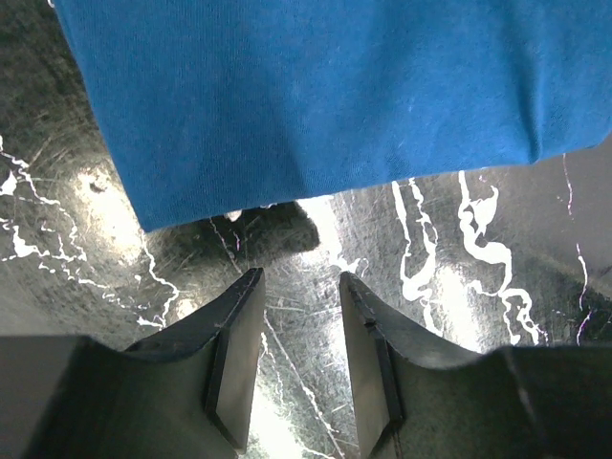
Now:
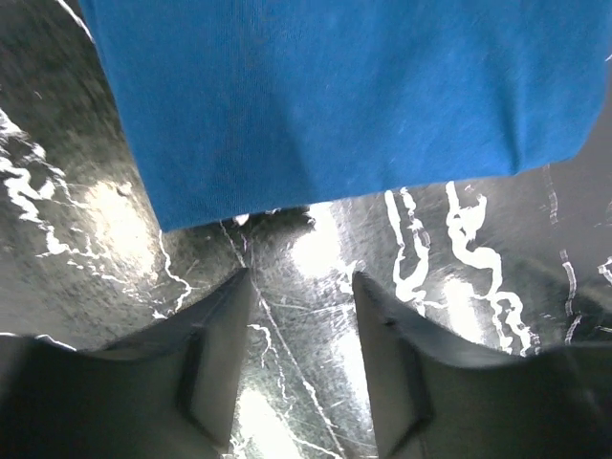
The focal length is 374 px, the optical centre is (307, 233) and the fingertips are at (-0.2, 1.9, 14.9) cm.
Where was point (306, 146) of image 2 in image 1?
[306, 130]
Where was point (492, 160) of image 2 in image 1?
[510, 144]
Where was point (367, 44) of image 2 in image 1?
[370, 13]
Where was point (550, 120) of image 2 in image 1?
[575, 101]
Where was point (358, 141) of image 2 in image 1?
[362, 123]
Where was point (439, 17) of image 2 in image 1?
out of view
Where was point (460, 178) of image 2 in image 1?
[473, 166]
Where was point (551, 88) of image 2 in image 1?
[576, 66]
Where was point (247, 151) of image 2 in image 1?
[239, 136]
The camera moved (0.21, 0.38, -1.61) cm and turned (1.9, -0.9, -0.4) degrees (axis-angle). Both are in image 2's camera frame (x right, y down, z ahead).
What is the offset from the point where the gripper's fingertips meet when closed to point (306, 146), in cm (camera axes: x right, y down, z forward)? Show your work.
Match in image 1: (306, 130)
Lens distortion: small
With the camera's turn undone = (306, 130) rotated by (-1.9, 0.9, 0.4) degrees = (313, 143)
Parallax in x = 313 - 306 = 7 px, too small to triangulate
Depth by eye ≈ 14.2 cm
Right of the camera = (x - centre x) * depth / focal length = (306 - 307) * 14.2 / 374 = 0.0 cm
Down from the camera = (y - centre y) * depth / focal length = (146 - 233) * 14.2 / 374 = -3.3 cm
Offset = (right, down, depth) - fingertips = (0.0, -3.3, 14.2) - (-0.2, 1.9, 14.9) = (0.2, -5.2, -0.7) cm
Is that point where the fingertips would close? no
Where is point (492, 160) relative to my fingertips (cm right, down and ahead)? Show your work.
Match in image 1: (510, 144)
Lens distortion: small
With the camera's turn undone = (510, 144) rotated by (-1.9, 0.9, 0.4) degrees = (517, 158)
Parallax in x = 517 - 492 = 25 px
Pixels from centre = 517 - 307 = 210 px
Depth = (focal length * move right - pixels from centre * move ahead) / parallax = (374 * 0.21 - 210 * (-1.61)) / 25 = (78.54 - (-338.1)) / 25 = 416.64 / 25 = 16.7 cm
Right of the camera = (x - centre x) * depth / focal length = (492 - 307) * 16.7 / 374 = 8.3 cm
Down from the camera = (y - centre y) * depth / focal length = (160 - 233) * 16.7 / 374 = -3.3 cm
Offset = (right, down, depth) - fingertips = (8.3, -3.3, 16.7) - (-0.2, 1.9, 14.9) = (8.5, -5.2, 1.8) cm
Is that point where the fingertips would close? no
